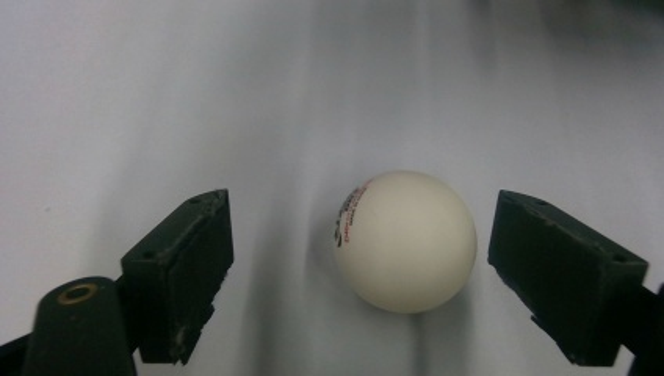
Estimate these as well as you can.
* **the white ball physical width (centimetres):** 3.6
